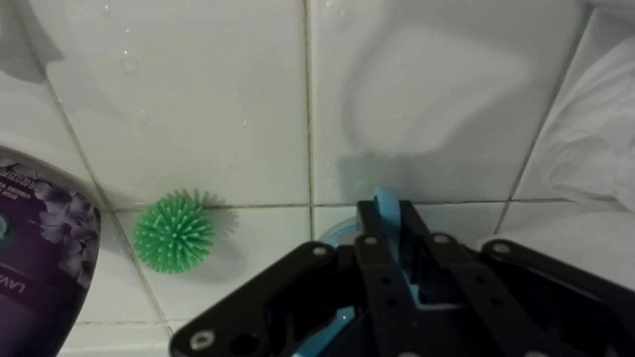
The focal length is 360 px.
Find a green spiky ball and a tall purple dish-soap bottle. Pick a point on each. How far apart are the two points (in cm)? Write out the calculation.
Green spiky ball: at (175, 229), depth ≈ 17.6 cm
Tall purple dish-soap bottle: at (49, 217), depth ≈ 16.5 cm
Gap across the image ≈ 5.3 cm
Depth gap = 17.6 - 16.5 = 1.1 cm
Distance = sqrt(gap across the image^2 + depth gap^2) = sqrt(5.3^2 + 1.1^2) = 5.4 cm
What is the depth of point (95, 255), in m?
0.178
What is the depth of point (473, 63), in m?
0.153
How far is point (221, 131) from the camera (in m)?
0.170
